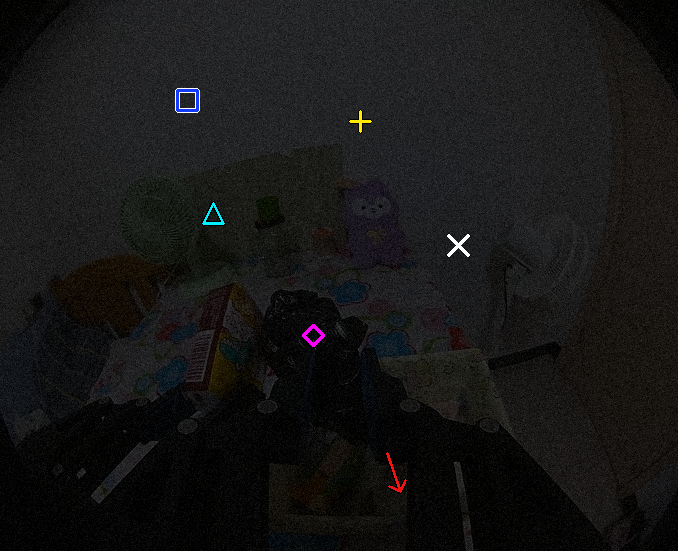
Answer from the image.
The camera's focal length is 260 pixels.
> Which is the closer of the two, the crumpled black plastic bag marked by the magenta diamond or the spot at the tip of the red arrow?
The crumpled black plastic bag marked by the magenta diamond
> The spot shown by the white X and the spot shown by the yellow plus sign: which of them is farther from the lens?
The spot shown by the white X
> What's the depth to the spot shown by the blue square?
48 cm
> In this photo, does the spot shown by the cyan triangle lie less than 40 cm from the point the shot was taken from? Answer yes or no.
No
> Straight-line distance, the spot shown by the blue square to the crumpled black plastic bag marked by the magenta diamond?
75 cm
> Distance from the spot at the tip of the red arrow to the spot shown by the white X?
70 cm
